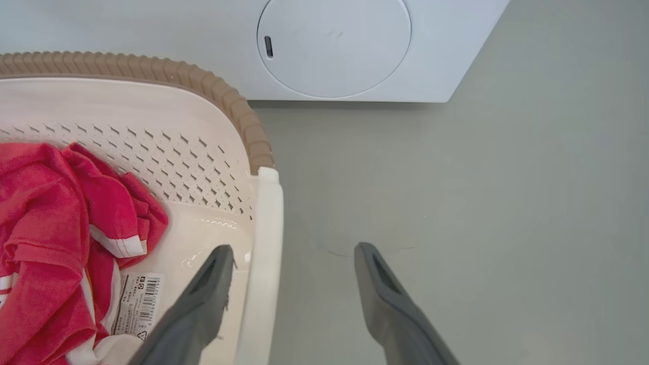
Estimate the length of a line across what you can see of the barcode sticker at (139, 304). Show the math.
Real size ~ 2.9 cm
Edge pixels: (120, 301), (157, 308)
Apparent size = sqrt((157 - 120)**2 + (308 - 301)**2) = 38 px
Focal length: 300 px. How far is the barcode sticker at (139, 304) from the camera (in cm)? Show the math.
Distance from the camera = focal length * real size / apparent size = 300 * 2.9 / 38 = 22.9 cm
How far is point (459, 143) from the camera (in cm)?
27.2
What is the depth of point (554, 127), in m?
0.27
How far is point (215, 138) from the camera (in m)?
0.17
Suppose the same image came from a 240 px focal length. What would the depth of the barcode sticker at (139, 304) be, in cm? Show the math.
Distance from the camera = focal length * real size / apparent size = 240 * 2.9 / 38 = 18.3 cm
